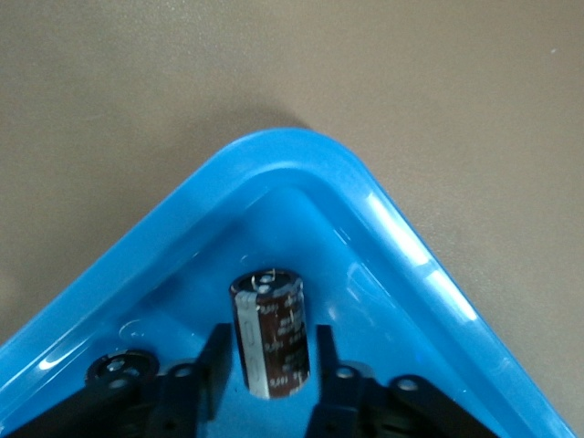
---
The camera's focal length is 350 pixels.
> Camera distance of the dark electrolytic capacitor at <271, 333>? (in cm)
13.9
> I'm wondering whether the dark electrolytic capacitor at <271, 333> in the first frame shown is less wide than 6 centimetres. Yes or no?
yes
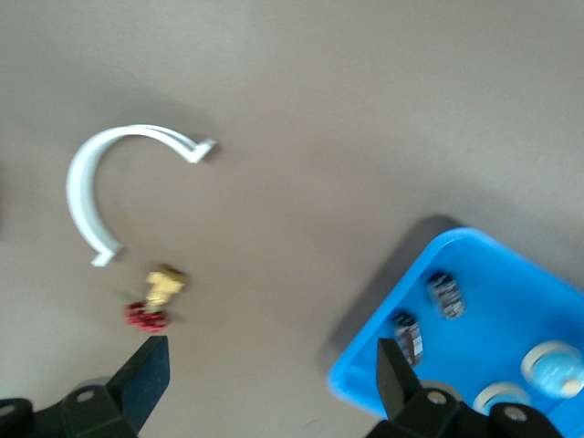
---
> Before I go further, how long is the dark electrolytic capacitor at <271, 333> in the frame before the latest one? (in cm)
5.2
